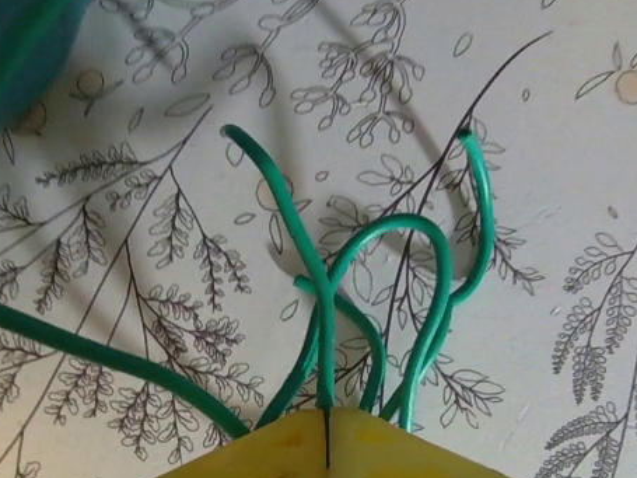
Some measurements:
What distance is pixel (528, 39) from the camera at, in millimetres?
About 133 millimetres from the camera.
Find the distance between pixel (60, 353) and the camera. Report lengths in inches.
It's about 4.9 inches away.
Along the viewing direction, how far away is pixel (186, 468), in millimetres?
Pixel (186, 468) sits about 72 millimetres away.
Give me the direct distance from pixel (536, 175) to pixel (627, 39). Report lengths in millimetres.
Roughly 42 millimetres.
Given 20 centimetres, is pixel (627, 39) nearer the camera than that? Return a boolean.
True
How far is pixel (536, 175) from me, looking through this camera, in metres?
Close to 0.127 metres.
